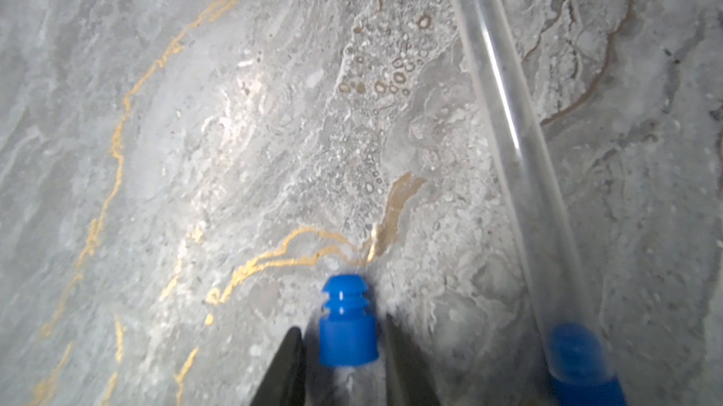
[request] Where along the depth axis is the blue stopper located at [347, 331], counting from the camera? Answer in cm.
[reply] 9.0
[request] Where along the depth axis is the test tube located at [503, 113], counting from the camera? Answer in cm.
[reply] 10.8
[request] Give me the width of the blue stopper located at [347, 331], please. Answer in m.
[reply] 0.016
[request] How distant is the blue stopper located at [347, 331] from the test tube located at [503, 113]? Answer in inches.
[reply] 3.1
